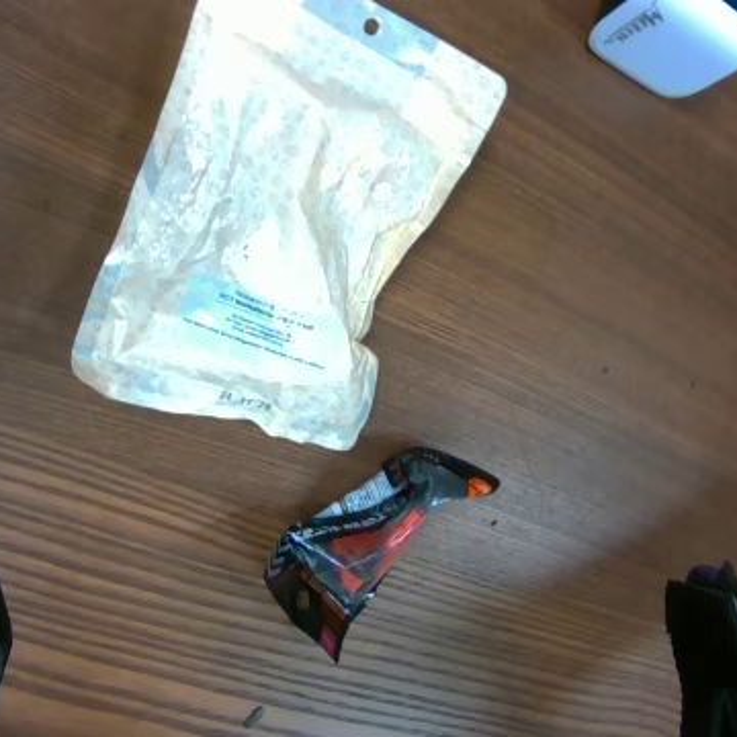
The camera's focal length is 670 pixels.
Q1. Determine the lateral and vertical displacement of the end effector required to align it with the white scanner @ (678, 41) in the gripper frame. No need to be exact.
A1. 20 cm to the right; 8 cm up.

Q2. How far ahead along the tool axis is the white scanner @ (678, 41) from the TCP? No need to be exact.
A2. 36 cm.

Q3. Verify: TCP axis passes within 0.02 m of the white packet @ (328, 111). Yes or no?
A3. No.

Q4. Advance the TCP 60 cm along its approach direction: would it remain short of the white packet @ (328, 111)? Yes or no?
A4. No.

